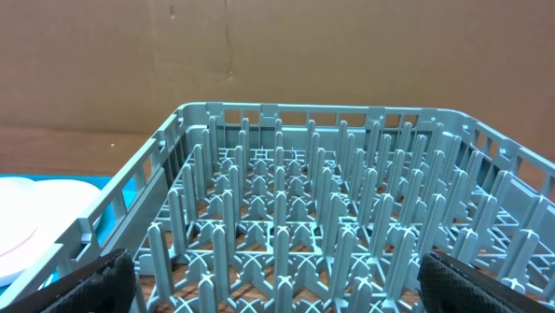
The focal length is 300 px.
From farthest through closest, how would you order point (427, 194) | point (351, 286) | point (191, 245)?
1. point (427, 194)
2. point (191, 245)
3. point (351, 286)

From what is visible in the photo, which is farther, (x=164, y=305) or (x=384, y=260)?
(x=384, y=260)

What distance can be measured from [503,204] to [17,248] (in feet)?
1.940

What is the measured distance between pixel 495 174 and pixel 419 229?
0.157 metres

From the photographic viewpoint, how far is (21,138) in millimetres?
615

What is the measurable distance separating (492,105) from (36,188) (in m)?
0.774

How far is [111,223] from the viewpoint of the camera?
316 mm

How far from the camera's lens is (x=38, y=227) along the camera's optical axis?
34.7 cm

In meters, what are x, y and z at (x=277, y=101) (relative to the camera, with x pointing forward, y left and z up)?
(0.598, 0.000, 0.109)

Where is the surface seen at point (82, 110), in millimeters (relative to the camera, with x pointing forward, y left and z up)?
(640, 416, 98)

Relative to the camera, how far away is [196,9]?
0.536m

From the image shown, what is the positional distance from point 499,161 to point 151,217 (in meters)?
0.469

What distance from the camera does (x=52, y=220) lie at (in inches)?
14.15

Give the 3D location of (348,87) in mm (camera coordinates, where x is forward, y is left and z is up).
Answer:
(577, -135, 132)

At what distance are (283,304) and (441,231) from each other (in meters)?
0.230

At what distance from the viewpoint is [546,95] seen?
0.559 metres

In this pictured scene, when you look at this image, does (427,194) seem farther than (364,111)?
No

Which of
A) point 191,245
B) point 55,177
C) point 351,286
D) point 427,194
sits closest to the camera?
point 351,286

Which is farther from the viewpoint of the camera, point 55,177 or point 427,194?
point 55,177

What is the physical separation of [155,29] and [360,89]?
400mm

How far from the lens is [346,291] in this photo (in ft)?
0.946

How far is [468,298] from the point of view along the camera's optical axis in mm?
73

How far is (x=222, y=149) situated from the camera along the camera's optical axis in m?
0.531
